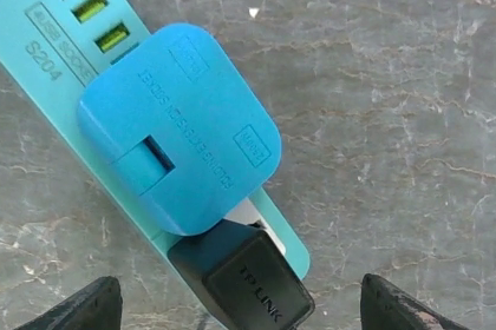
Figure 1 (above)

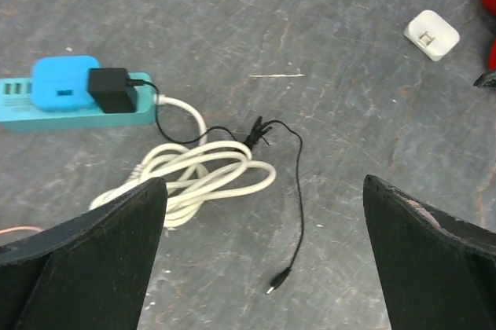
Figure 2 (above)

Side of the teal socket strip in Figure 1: left.
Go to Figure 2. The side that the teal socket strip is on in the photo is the left.
